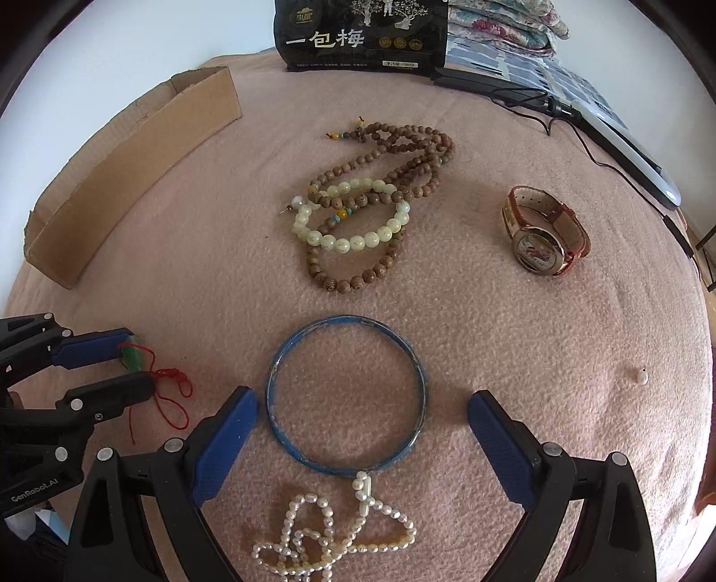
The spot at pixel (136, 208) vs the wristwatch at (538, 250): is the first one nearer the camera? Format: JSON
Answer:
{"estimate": false}
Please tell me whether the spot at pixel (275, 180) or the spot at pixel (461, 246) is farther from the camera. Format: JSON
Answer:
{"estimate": "spot at pixel (275, 180)"}
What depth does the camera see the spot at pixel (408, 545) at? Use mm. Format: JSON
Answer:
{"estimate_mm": 85}
